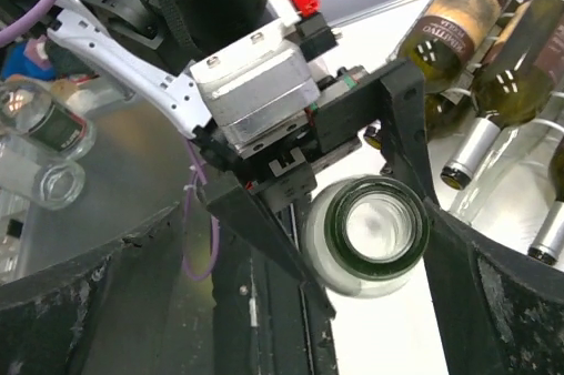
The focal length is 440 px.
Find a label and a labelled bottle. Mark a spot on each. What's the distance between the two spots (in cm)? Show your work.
Label: pixel (59, 131), depth ≈ 74.9 cm
Labelled bottle: pixel (22, 107), depth ≈ 70.8 cm
Difference across the image ≈ 5.2 cm
Depth difference = 74.9 − 70.8 = 4.1 cm
Total distance = √(difference across the image² + depth difference²) = √(5.2² + 4.1²) = 6.6 cm
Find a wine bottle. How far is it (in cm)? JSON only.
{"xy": [452, 27], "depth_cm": 45.4}
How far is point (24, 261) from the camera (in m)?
0.73
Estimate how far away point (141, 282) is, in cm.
10.9
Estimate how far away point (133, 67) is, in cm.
49.6
